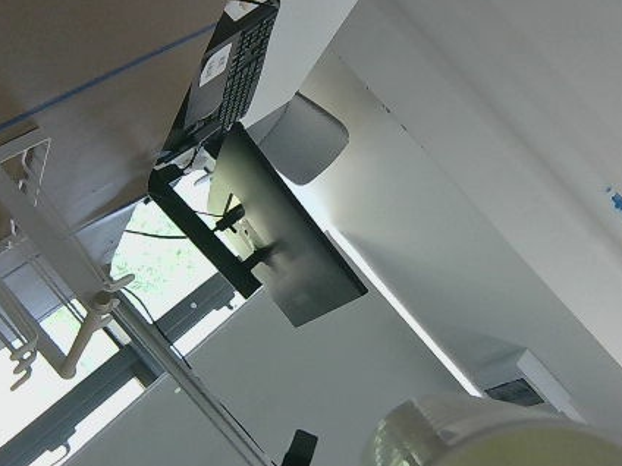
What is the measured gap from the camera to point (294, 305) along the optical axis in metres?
1.330

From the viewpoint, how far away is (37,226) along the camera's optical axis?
1.970 ft

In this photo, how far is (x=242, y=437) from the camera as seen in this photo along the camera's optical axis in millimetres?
1339

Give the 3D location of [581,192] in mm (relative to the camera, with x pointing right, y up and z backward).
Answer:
(968, 144, -2429)

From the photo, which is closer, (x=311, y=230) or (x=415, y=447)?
(x=415, y=447)

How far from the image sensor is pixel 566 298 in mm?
2314

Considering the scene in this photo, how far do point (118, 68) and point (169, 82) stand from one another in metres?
0.123

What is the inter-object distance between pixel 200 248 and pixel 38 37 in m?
0.722

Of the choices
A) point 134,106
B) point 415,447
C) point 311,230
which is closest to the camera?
point 415,447

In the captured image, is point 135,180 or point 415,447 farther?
point 135,180

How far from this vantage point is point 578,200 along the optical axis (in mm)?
2449

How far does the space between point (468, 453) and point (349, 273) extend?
766mm

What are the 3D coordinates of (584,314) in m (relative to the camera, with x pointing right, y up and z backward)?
(0.927, -0.276, -2.314)

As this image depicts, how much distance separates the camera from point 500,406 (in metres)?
0.221

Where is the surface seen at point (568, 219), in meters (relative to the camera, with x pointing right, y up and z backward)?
(0.918, 0.050, -2.426)

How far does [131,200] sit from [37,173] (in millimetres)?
354

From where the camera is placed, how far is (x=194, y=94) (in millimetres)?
982

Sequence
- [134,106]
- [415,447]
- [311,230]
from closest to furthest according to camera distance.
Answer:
[415,447]
[134,106]
[311,230]

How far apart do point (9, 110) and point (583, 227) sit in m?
2.233

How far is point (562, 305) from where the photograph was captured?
231.7 centimetres

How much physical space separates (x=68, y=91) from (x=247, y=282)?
638mm

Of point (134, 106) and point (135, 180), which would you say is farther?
point (135, 180)

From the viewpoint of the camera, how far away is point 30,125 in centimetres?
61.9
